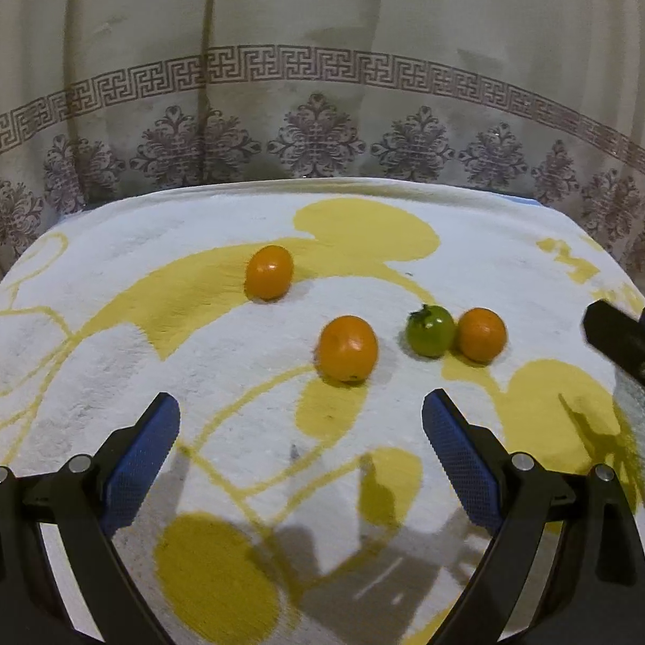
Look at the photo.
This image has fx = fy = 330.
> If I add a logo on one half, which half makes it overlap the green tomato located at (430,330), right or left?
Right.
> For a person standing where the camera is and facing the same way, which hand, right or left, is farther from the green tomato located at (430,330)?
Left.
